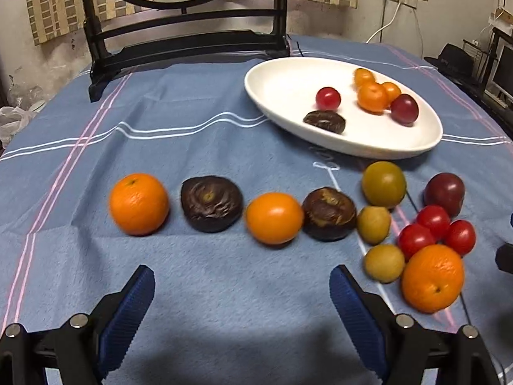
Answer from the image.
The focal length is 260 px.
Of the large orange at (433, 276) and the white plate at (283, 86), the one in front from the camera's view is the large orange.
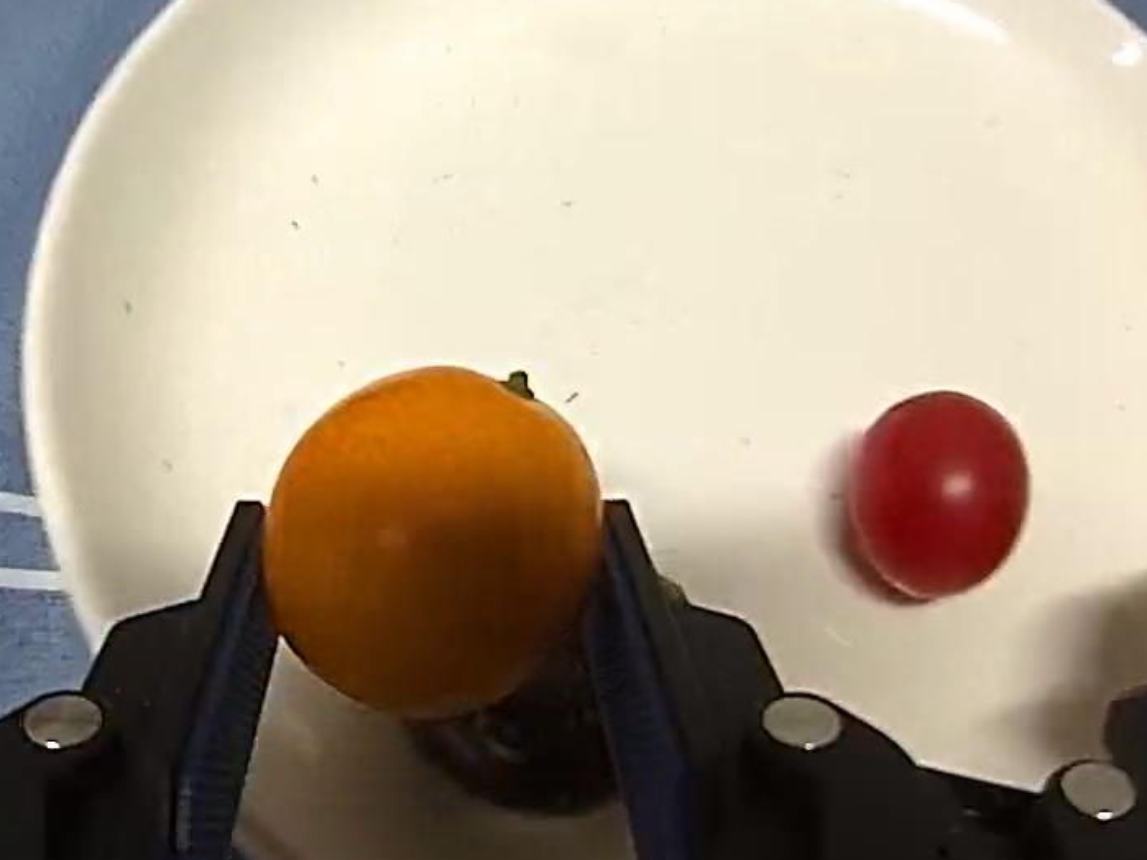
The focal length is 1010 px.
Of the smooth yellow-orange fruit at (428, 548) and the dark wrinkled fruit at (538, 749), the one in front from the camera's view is the smooth yellow-orange fruit.
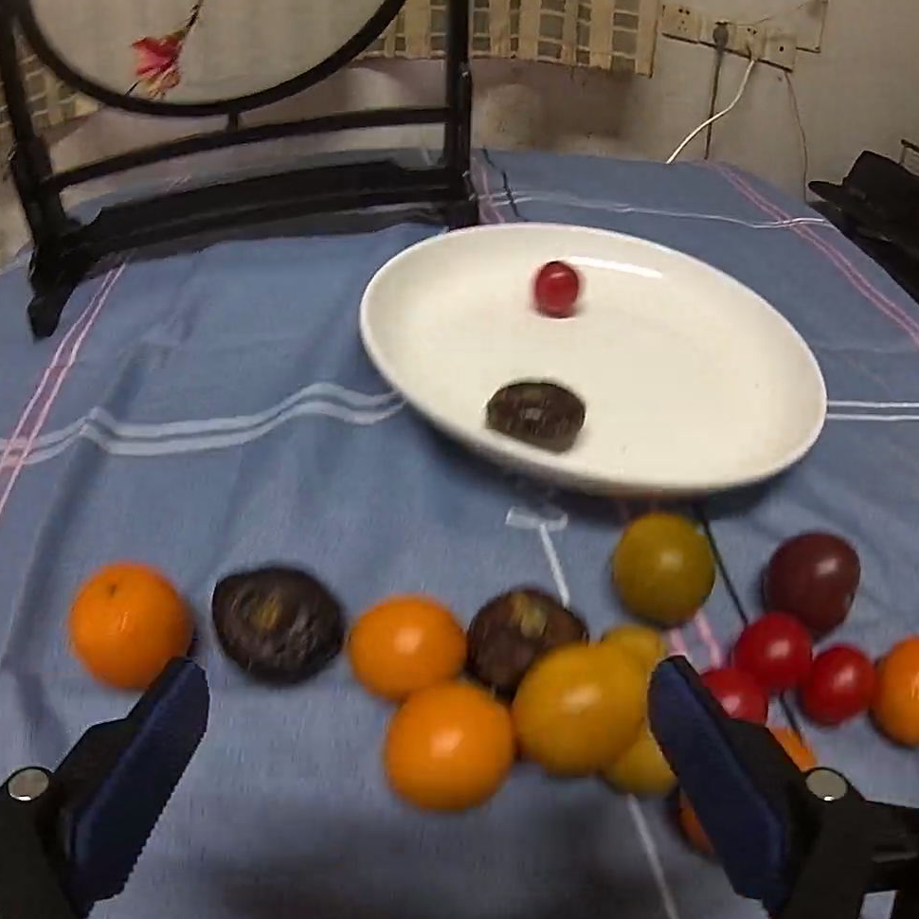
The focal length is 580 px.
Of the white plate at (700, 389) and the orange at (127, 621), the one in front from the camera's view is the orange.
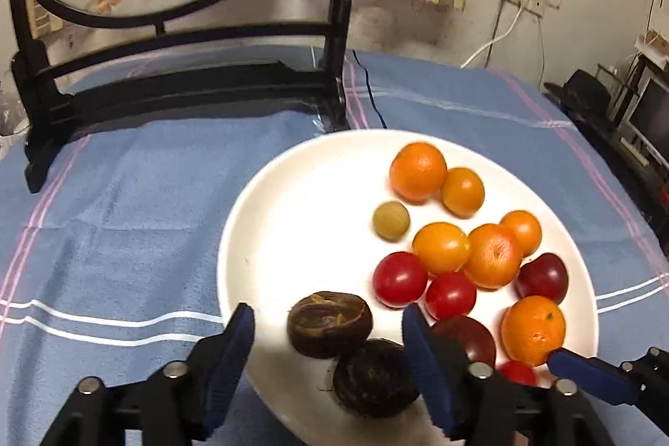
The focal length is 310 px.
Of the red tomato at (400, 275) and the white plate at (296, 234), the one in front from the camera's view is the red tomato.
